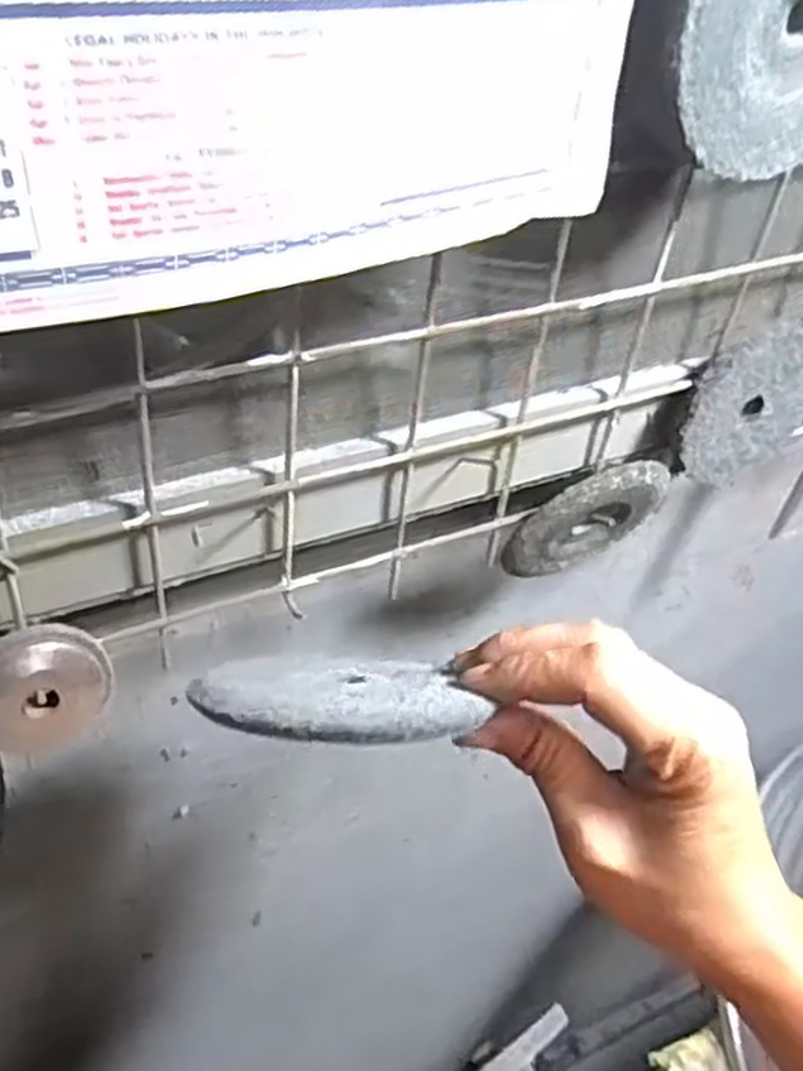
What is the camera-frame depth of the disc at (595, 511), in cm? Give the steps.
Edges: (500, 566), (672, 473)
True size across the view ≈ 9.5 cm
Apparent size = √((672 - 500)² + (566 - 473)²) = 196 px
Focal length ≈ 930 px
Distance = focal length · true size / apparent size = 930 · 9.5 / 196 = 45.1 cm
